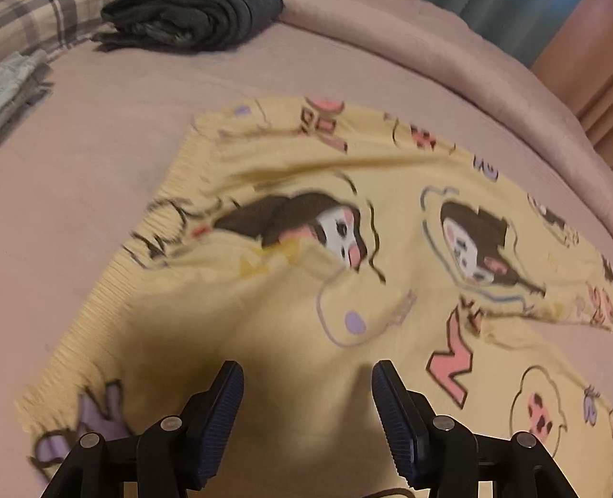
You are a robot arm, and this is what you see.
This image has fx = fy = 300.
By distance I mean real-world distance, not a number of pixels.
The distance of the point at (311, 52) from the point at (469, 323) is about 383 millimetres.
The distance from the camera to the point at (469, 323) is 160 millimetres.
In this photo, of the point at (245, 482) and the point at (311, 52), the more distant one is the point at (311, 52).
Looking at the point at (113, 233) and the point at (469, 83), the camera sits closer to the point at (113, 233).
